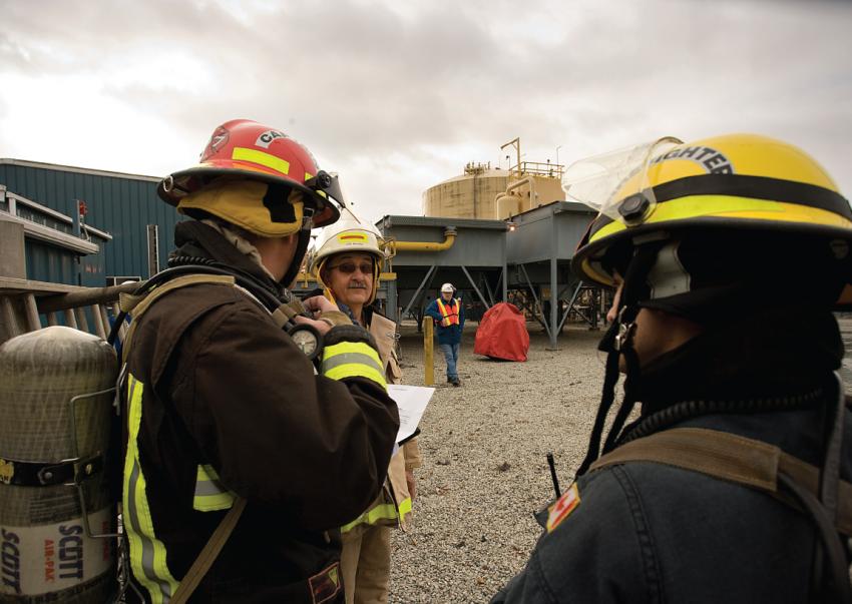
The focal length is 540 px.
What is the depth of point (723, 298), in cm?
127.1
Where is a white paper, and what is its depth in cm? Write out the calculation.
Location: (409, 406)
Edge pixels: (404, 439), (412, 386)
Size in pixels = sqrt((412 - 404)^2 + (439 - 386)^2) = 54 px
True size: about 20.0 cm
Depth = focal length * true size / size in pixels = 540 * 20.0 / 54 = 200.0 cm
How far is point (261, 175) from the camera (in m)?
1.570
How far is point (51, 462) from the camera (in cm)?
143.7
